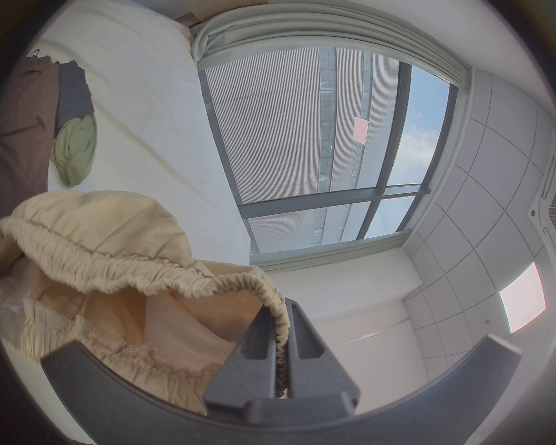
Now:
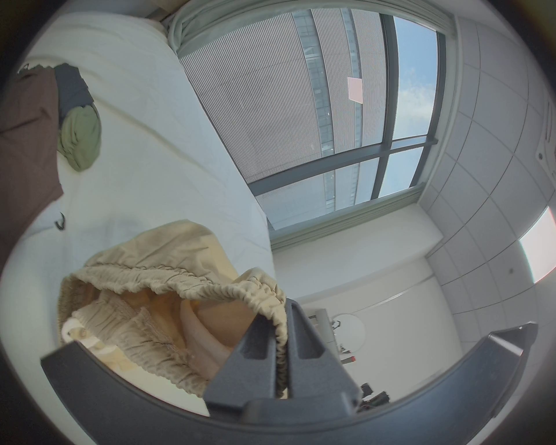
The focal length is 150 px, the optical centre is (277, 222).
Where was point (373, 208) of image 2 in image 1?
[357, 247]
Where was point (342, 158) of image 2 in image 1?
[335, 197]
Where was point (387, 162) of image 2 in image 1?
[378, 207]
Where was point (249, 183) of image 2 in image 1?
[240, 205]
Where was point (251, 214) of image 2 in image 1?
[236, 236]
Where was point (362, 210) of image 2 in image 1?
[346, 248]
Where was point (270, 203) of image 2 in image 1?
[258, 225]
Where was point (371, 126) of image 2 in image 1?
[369, 167]
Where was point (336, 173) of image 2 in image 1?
[327, 209]
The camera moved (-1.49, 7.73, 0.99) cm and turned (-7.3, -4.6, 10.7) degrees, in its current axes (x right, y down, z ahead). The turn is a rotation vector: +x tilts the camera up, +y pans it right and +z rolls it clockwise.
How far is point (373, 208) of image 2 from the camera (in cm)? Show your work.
Same point in image 1: (357, 247)
Lens distortion: too large to triangulate
Depth by eye ≈ 189.6 cm
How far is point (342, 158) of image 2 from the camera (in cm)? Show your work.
Same point in image 1: (335, 197)
Lens distortion: too large to triangulate
Depth by eye ≈ 140.3 cm
